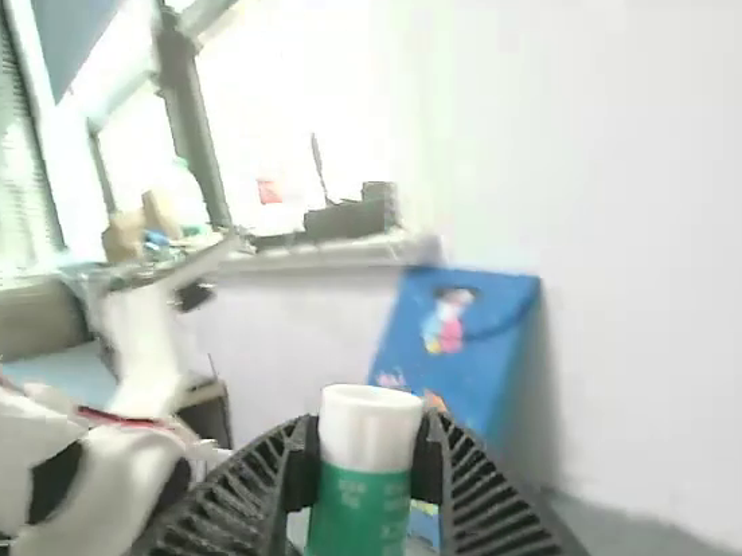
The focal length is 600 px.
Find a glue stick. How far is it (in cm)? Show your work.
Location: (359, 513)
Edges: (312, 506), (407, 517)
Span in pixels = √((407 − 312)² + (517 − 506)²) = 96 px
Actual span ≈ 1.8 cm
Depth = focal length × actual span ÷ span in pixels = 600 × 1.8 ÷ 96 = 11.2 cm
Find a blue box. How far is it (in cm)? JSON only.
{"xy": [464, 359], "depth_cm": 60.6}
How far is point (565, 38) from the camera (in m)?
0.514
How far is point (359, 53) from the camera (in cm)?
86.4
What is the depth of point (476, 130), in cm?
61.1
